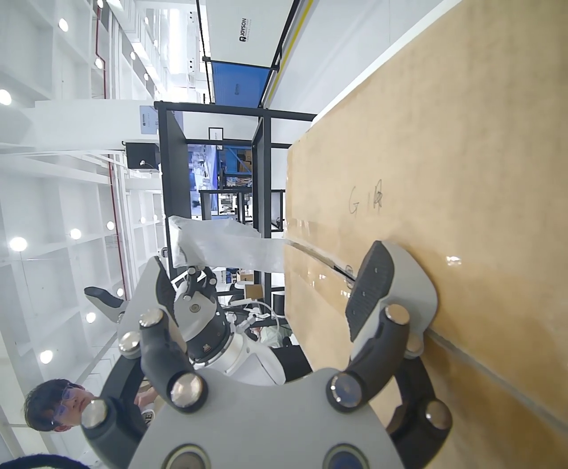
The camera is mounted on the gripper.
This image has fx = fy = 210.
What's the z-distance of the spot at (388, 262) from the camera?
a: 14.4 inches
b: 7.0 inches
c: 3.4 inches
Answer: c
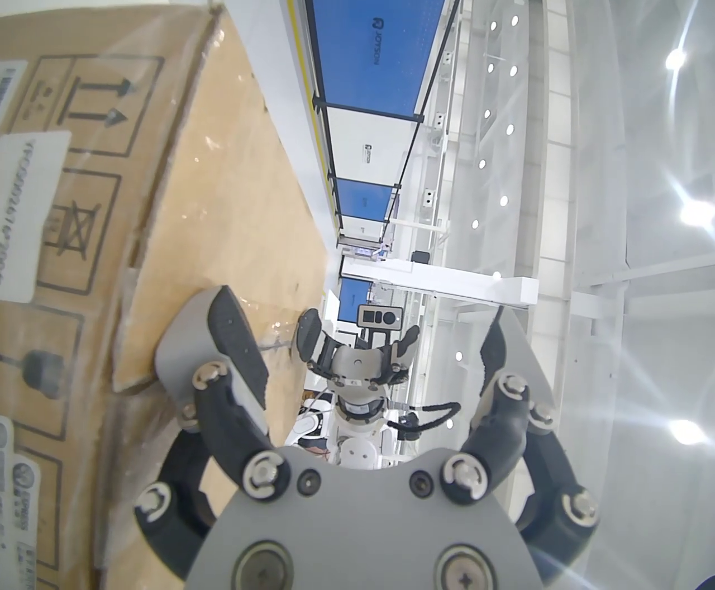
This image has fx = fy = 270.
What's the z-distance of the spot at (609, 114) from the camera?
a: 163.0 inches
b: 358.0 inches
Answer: a
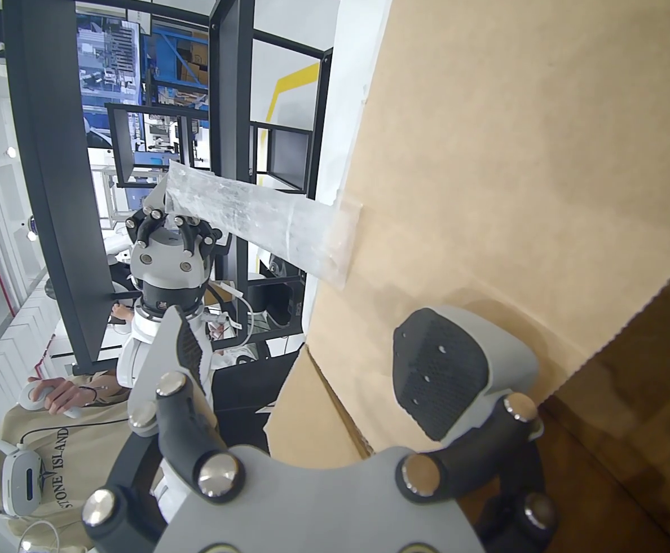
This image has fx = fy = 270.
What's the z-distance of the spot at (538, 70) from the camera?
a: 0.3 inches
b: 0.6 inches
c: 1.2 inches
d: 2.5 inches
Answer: d
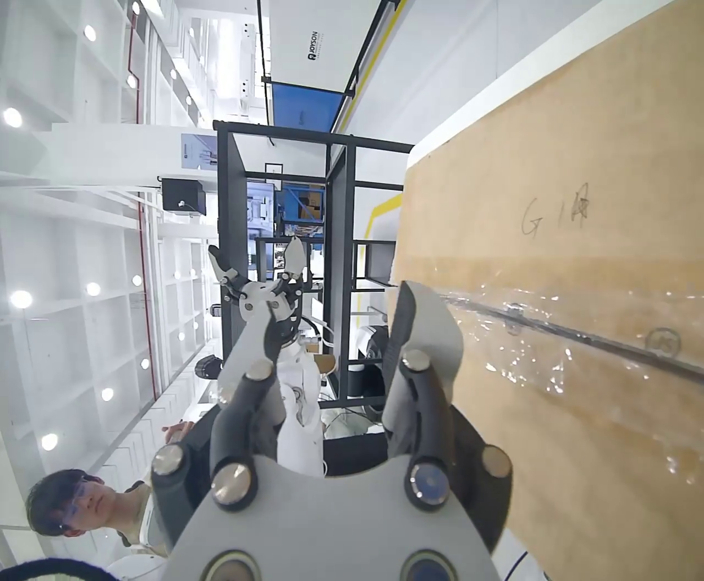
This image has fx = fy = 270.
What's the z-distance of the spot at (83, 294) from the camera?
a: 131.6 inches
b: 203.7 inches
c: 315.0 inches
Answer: a
